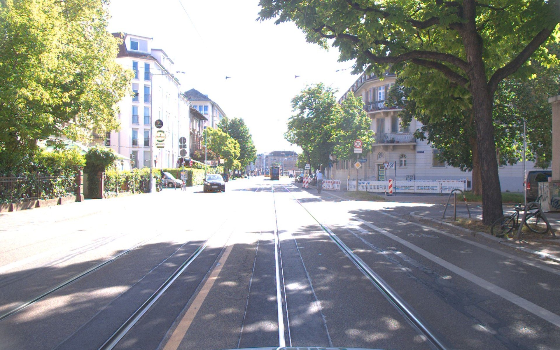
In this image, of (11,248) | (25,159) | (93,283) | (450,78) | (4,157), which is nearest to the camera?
(93,283)

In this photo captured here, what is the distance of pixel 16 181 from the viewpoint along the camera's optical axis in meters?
17.7

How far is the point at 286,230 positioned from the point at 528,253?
19.7 ft

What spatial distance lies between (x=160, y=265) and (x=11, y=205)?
12.3 meters

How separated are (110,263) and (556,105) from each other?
16733 mm

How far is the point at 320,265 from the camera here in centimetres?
796

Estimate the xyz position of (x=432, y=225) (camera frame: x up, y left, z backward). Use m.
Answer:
(-1.64, -4.73, -15.10)

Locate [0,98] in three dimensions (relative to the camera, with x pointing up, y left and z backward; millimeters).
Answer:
(2493, 10135, -16786)

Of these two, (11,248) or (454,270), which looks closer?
(454,270)

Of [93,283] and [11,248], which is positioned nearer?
[93,283]

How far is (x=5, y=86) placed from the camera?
1503 centimetres

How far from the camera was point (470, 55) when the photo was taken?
13444 mm

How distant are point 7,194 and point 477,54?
1640 centimetres

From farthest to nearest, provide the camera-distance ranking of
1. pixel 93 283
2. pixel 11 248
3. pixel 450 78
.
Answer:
pixel 450 78 > pixel 11 248 > pixel 93 283

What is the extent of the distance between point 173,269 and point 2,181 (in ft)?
40.5

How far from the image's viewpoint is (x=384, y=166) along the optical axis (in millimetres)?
45888

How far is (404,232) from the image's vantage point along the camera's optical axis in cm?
1305

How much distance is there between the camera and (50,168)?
20.4 metres

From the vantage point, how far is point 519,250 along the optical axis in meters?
10.1

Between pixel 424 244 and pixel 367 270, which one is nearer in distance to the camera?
pixel 367 270

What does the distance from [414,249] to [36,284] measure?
7026 mm

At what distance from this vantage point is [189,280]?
6965mm

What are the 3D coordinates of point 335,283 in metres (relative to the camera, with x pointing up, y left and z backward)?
(-1.51, -0.73, -6.76)
